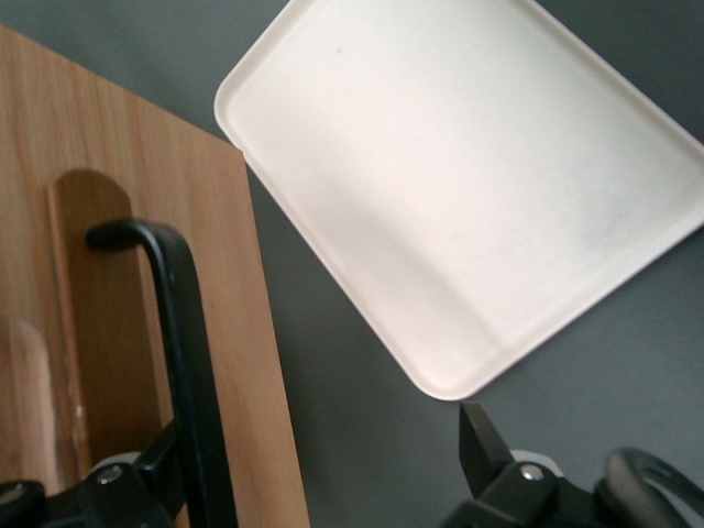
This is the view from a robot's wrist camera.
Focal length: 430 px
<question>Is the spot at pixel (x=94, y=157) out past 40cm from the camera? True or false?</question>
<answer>false</answer>
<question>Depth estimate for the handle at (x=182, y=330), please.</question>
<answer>approximately 12.0cm</answer>
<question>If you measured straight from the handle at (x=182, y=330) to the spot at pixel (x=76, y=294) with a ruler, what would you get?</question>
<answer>approximately 4.6cm</answer>
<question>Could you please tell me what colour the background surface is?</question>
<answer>Dark grey</answer>
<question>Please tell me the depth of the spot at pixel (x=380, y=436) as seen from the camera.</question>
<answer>approximately 37.7cm</answer>
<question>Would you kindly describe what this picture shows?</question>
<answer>A pale, shallow tray with rounded corners lies on a grey surface beside a wooden object and a long black handle, with black gripper parts along the bottom edge.</answer>
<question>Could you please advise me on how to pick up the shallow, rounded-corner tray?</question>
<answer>Please grip it by its raised rim and keep it level as you lift it.</answer>
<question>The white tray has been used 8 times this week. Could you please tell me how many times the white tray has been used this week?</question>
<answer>8 times</answer>
